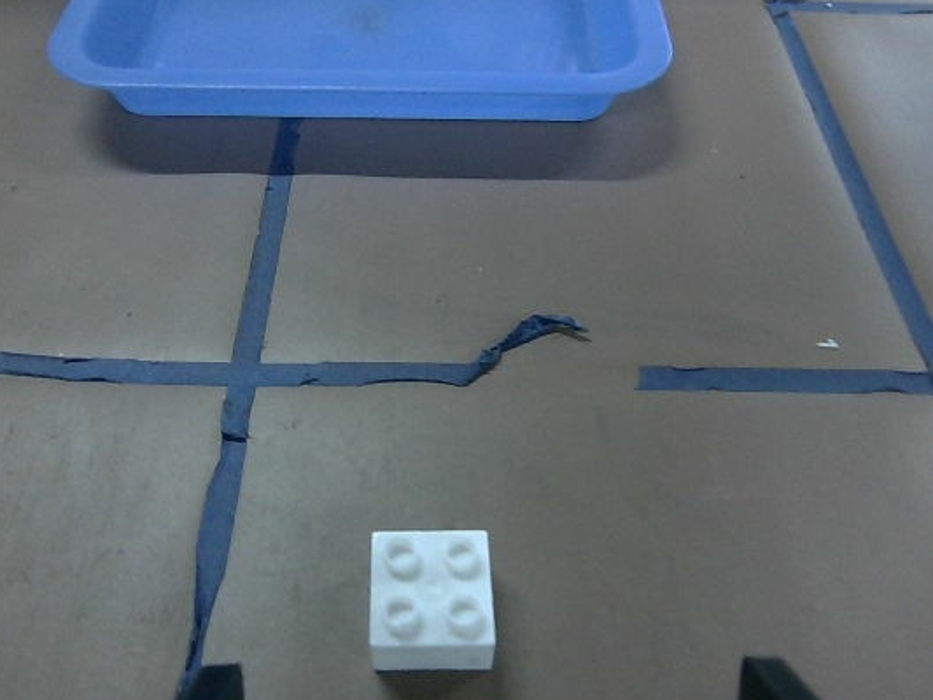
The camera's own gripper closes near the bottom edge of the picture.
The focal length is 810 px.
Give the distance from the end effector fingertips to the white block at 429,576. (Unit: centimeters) about 5.6cm
